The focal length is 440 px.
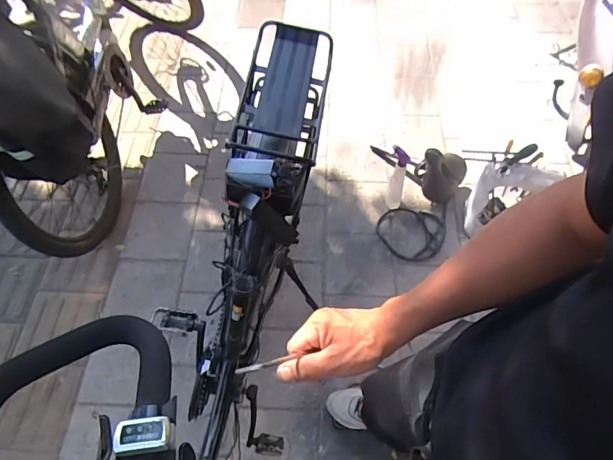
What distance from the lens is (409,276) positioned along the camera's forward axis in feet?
4.68

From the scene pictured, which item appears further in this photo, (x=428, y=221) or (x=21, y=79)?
(x=428, y=221)

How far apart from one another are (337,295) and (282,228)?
2.061 ft

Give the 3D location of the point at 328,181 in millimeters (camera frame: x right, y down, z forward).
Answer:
(82, -184, 1662)

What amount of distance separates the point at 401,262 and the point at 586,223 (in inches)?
42.87

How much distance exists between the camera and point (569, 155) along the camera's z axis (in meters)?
1.98

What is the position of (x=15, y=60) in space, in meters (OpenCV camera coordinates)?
(-0.777, -0.454, 1.187)

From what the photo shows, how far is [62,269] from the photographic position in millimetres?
1471

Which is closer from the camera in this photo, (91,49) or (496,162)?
(496,162)

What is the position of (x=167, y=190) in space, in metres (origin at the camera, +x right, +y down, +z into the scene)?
(-0.528, -0.152, 1.689)

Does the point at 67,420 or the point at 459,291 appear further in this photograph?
the point at 67,420

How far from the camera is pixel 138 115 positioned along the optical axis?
182.9cm

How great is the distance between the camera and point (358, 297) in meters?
1.34

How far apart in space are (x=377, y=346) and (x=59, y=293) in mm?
1307

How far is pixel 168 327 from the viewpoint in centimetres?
93.6

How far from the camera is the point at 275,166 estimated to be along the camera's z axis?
76.7 cm

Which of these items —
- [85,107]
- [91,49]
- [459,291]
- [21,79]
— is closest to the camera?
[459,291]

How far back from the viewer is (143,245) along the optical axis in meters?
1.56

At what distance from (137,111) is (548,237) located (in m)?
1.75

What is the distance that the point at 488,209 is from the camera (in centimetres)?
157.3

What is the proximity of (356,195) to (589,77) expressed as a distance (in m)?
0.95

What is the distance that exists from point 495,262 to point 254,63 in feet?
2.44

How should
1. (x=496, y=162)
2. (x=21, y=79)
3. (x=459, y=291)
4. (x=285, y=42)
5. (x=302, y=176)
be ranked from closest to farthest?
(x=459, y=291) → (x=302, y=176) → (x=285, y=42) → (x=21, y=79) → (x=496, y=162)
